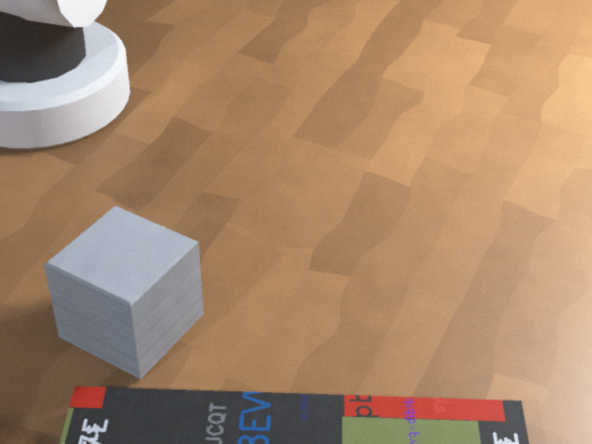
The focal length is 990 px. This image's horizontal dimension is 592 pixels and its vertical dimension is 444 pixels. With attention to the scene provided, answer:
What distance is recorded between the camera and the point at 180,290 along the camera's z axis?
474 millimetres

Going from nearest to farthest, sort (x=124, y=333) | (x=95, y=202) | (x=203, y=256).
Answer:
(x=124, y=333)
(x=203, y=256)
(x=95, y=202)

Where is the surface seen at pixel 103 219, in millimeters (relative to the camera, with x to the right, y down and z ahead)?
(-94, -1, 482)

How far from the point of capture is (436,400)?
17.65 inches

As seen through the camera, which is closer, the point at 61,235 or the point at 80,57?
the point at 61,235

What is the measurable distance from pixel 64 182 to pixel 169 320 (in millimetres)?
153

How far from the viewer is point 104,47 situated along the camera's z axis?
63.9 cm

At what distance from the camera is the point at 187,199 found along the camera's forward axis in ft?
1.891

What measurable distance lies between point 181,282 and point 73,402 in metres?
0.075

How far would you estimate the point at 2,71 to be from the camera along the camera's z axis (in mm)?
602

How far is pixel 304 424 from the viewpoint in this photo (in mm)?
437

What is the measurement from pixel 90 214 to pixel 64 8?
117 millimetres

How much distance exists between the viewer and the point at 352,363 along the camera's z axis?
481 millimetres

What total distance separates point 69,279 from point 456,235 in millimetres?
219

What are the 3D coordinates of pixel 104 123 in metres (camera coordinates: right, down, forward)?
(-0.121, -0.062, 0.624)

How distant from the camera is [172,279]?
0.463 metres

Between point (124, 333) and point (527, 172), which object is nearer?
point (124, 333)

